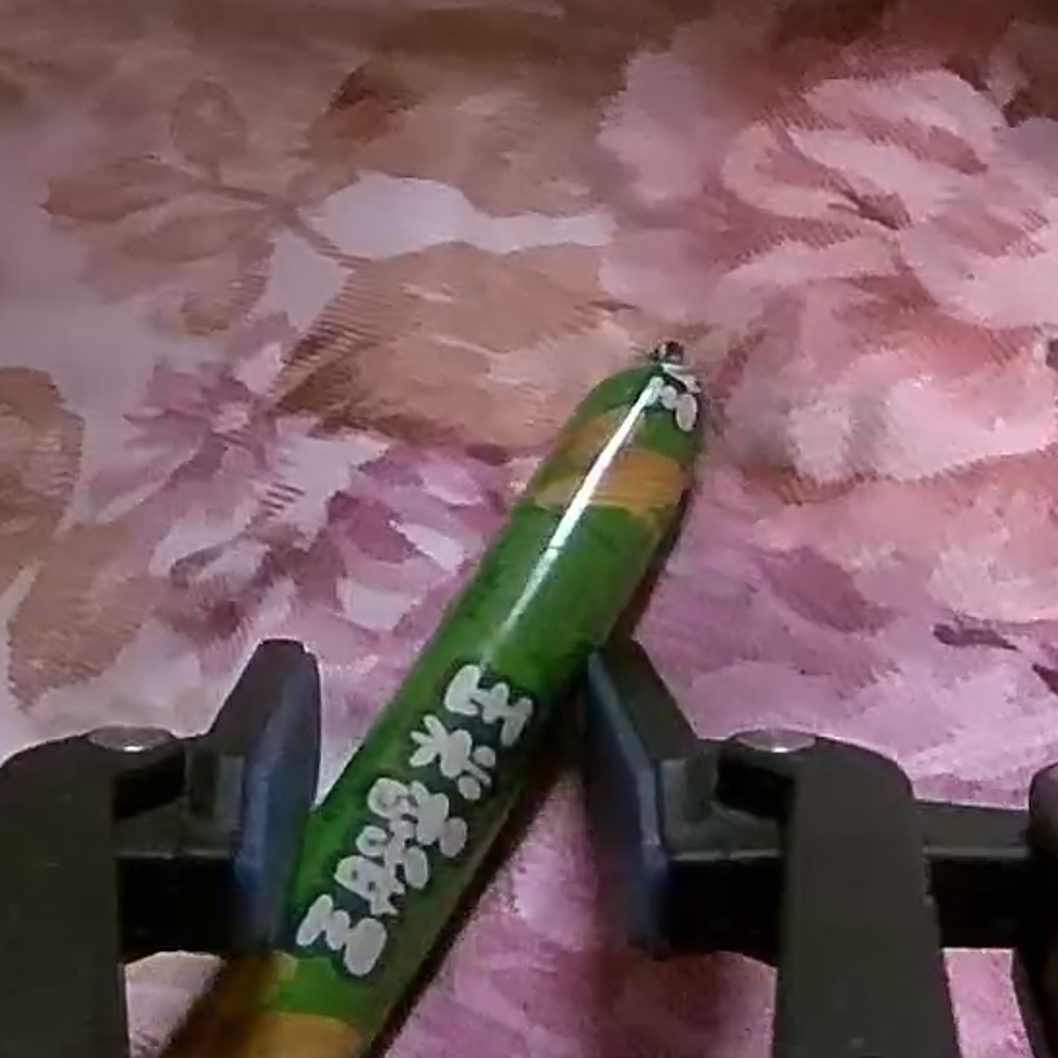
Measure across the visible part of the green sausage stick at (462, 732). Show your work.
Real span ≈ 1.5 cm
Opposite edges: (396, 692), (532, 774)
Span in pixels = √((532 − 396)² + (774 − 692)²) = 159 px
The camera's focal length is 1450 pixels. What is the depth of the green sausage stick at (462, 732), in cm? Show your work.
Depth = focal length × real span ÷ span in pixels = 1450 × 1.5 ÷ 159 = 13.7 cm
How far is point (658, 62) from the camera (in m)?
0.25
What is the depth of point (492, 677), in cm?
13.6
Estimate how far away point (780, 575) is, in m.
0.17
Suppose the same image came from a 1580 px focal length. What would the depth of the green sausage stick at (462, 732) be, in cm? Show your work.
Depth = focal length × real span ÷ span in pixels = 1580 × 1.5 ÷ 159 = 14.9 cm
